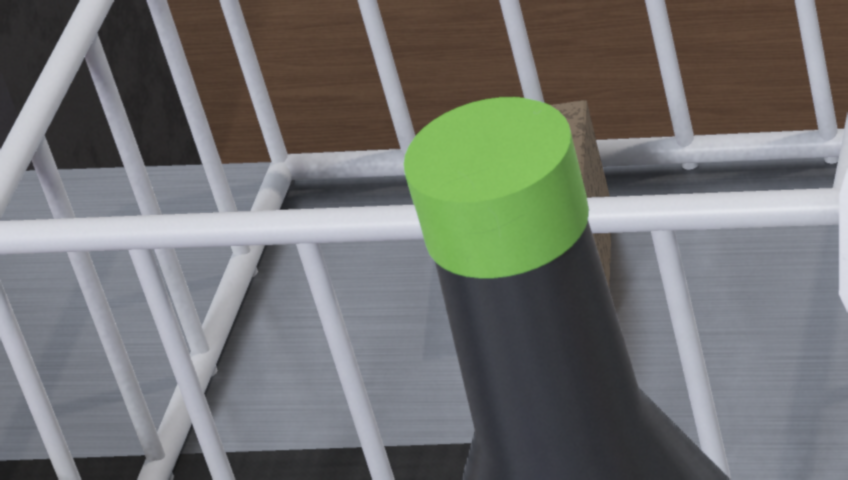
Q1. Check whether the distance from the camera to the point at (838, 322) exceeds 50 centimeters. (Y/N)
A1. Y.

Q2. Estimate how far from the lens the point at (415, 378) is. Report lengths in centimetres.
A2. It's roughly 96 centimeters from the lens.

Q3. how far away is the point at (707, 142) from the camera in this shot
Report lengths in centimetres.
A3. Roughly 100 centimeters from the viewpoint.

Q4. distance camera the point at (757, 335)
Report lengths in centimetres.
A4. I'd say 94 centimeters.

Q5. The point at (674, 277) and the point at (230, 300): which of them is farther from the lens?
A5. The point at (230, 300) is further.

Q6. Is it more than 100 centimeters from the camera to the point at (531, 379)? (Y/N)
A6. N.

